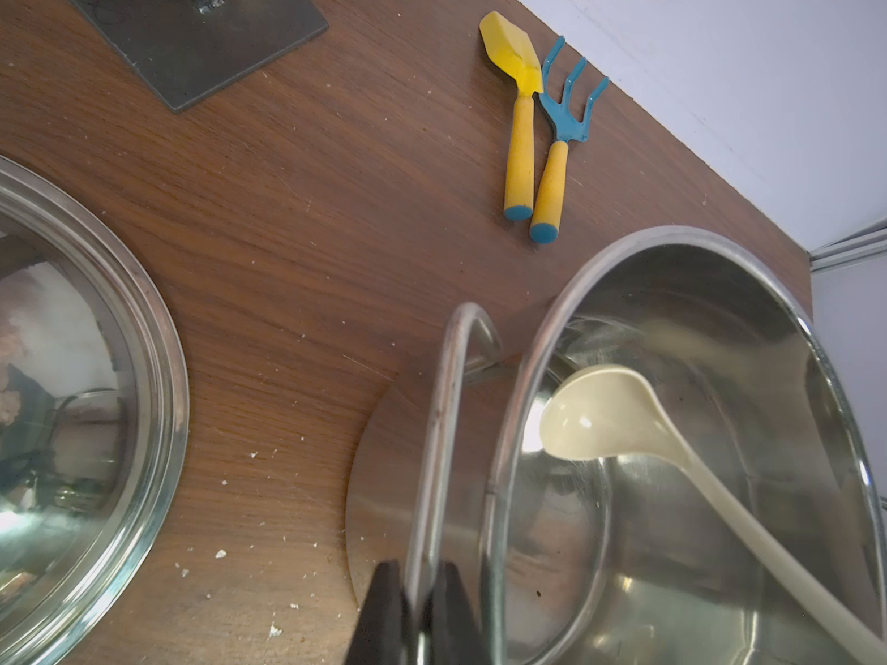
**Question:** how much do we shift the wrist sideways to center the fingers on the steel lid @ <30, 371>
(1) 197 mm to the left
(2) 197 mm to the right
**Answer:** 1

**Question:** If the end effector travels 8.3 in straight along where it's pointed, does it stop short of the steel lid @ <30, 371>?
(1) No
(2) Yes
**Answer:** 1

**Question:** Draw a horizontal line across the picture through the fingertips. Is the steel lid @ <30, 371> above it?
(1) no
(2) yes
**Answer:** 2

